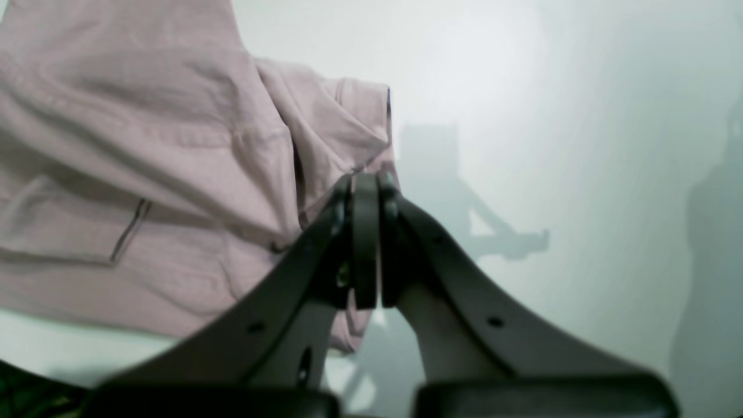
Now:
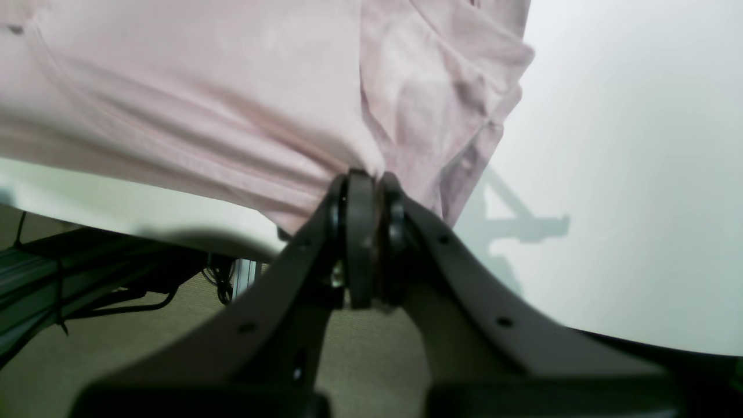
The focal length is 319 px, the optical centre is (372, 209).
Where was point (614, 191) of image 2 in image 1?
hidden
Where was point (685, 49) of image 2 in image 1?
[530, 174]
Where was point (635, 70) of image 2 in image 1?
[490, 194]
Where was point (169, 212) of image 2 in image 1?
[69, 358]
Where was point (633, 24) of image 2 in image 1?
[482, 159]
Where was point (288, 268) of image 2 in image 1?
on the gripper
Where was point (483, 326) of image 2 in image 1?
on the gripper
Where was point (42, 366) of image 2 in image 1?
out of view
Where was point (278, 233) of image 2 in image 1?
hidden
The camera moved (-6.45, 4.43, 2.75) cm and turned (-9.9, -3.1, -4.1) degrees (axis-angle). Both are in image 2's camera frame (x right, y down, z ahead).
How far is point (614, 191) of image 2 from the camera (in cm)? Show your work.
In image 1: hidden, so can't triangulate
Estimated depth ~ 21.6 cm
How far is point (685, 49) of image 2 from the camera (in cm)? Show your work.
In image 1: (530, 174)
Lens distortion: small
Without the rotation = (530, 174) rotated by (9.9, 3.1, 4.1) degrees = (562, 128)
Parallax in x = 562 - 685 = -123 px
Pixels from centre = 562 - 372 = 190 px
Depth = (focal length * move right - pixels from centre * move ahead) / parallax = (319 * (-6.45) - 190 * 2.75) / (-123) = (-2057.55 - 522.5) / (-123) = -2580.05 / (-123) = 21.0 cm
